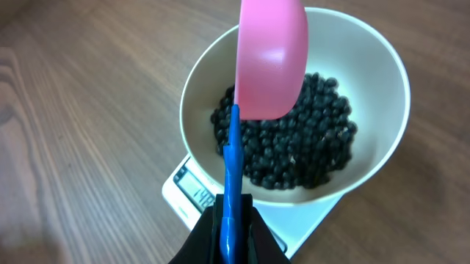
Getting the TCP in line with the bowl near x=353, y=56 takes 10.0 centimetres right and 4.7 centimetres up.
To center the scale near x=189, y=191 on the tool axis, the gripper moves 4.9 centimetres left and 10.0 centimetres down.
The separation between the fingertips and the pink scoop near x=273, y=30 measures 8.3 centimetres.
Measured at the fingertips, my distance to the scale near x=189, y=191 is 18.1 centimetres.
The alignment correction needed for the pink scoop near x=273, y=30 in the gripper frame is 1.8 centimetres right and 6.8 centimetres up.
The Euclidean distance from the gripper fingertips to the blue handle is 2.5 centimetres.
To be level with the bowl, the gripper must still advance 13.5 centimetres.
